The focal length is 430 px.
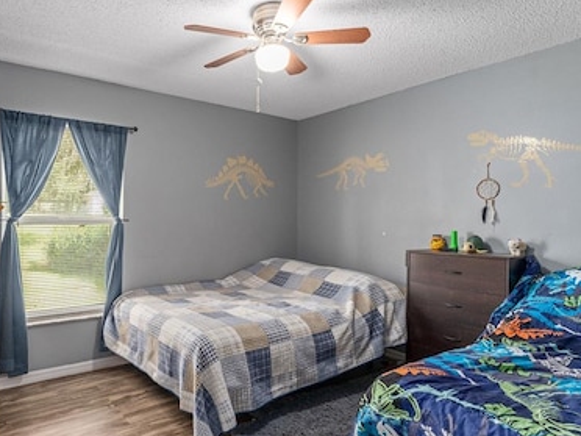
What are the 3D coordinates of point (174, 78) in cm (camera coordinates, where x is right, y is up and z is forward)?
(-99, 117, 350)

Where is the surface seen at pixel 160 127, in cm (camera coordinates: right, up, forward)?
(-124, 85, 387)

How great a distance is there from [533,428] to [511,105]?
2.53 metres

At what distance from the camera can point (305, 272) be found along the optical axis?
13.5ft

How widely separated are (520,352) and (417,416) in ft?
3.03

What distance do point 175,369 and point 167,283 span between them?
140 centimetres

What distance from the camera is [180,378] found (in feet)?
8.35

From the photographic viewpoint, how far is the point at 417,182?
3949mm

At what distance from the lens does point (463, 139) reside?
145 inches

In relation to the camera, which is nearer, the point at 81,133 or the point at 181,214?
the point at 81,133

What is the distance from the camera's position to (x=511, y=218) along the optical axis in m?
3.42

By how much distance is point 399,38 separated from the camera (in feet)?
9.55

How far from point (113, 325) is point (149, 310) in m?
0.55

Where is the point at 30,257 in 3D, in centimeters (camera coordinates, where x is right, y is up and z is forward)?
(-207, -31, 314)

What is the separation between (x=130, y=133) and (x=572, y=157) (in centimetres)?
334

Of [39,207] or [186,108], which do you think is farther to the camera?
[186,108]

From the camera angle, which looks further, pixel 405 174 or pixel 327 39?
pixel 405 174

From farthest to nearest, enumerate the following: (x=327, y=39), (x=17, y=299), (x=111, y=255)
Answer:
(x=111, y=255) → (x=17, y=299) → (x=327, y=39)

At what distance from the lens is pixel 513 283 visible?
3.07 meters

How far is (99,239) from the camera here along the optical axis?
352cm

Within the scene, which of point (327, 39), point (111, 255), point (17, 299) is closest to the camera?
point (327, 39)

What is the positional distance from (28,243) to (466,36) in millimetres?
3470

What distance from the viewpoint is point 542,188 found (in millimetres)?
3275
